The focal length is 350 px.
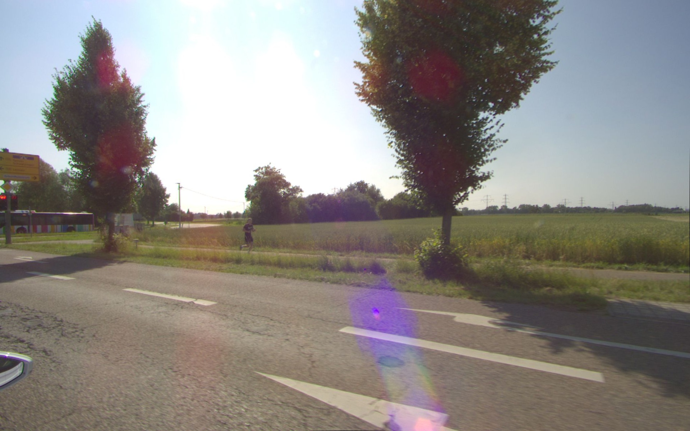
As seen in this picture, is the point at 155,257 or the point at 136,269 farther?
the point at 155,257

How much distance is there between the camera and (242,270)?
37.0ft

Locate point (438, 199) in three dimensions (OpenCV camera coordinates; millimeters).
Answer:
(2518, -584, 9586)

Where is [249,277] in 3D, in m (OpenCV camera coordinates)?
(-2.70, 1.50, 9.91)

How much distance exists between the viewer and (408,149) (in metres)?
9.69

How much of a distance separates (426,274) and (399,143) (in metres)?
3.74

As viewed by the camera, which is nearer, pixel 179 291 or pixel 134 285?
pixel 179 291

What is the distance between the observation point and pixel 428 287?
8.64 m

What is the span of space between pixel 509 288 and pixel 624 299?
2.22m

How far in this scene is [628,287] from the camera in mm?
8109

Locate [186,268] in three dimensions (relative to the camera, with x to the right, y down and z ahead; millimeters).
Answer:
(-5483, 1521, 12158)

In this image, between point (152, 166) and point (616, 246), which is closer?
point (616, 246)

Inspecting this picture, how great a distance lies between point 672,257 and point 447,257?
815 centimetres

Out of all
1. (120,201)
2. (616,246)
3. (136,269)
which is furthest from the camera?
(120,201)

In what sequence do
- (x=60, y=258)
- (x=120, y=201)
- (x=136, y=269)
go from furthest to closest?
(x=120, y=201) > (x=60, y=258) > (x=136, y=269)

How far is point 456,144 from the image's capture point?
9494 millimetres

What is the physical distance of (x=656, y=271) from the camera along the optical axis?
425 inches

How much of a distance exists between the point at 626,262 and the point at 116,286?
15.6m

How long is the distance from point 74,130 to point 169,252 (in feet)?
24.2

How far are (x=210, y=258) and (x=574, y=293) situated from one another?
13.6m

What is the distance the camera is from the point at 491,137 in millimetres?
9391

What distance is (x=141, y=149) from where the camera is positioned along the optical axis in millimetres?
19441

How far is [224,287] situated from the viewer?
8.27 meters
